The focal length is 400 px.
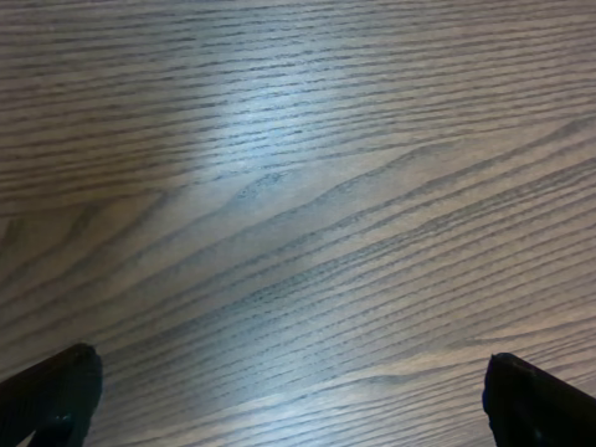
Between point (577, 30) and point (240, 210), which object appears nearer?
point (240, 210)

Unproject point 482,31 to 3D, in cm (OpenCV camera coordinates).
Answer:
(9.5, -9.8, 20.6)

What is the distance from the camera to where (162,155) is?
0.181 meters

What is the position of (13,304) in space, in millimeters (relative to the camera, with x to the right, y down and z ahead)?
(-128, 36, 178)

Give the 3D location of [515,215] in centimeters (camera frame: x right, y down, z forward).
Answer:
(12.6, -0.5, 23.3)

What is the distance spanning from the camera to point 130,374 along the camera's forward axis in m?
0.197

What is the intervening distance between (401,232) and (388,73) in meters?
0.082

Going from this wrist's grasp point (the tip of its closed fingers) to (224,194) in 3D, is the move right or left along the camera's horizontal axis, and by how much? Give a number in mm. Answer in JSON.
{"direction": "left", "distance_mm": 34}

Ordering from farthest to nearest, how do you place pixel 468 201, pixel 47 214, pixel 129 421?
pixel 468 201 → pixel 129 421 → pixel 47 214

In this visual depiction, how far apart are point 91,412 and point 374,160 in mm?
162

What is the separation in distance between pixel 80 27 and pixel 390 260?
181 millimetres

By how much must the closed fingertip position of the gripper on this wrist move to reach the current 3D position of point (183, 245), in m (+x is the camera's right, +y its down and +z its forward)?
(-0.053, -0.024, 0.096)

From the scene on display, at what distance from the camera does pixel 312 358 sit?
0.720 feet

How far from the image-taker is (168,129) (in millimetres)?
180

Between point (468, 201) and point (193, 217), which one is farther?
point (468, 201)

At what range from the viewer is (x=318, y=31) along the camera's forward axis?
0.613 feet

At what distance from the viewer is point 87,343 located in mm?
189

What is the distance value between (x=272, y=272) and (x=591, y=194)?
19.9 centimetres

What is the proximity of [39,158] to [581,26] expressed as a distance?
0.281 meters

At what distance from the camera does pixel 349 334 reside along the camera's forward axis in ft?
0.729

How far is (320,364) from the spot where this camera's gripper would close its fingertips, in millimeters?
135

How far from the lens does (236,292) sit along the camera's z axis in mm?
202

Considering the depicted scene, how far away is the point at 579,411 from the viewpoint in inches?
2.61

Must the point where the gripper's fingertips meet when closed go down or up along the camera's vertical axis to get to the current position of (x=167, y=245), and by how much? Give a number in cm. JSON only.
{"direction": "up", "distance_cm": 2.4}

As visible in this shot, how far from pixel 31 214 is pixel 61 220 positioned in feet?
0.039

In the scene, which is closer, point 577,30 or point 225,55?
point 225,55

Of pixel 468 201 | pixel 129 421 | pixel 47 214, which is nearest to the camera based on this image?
pixel 47 214
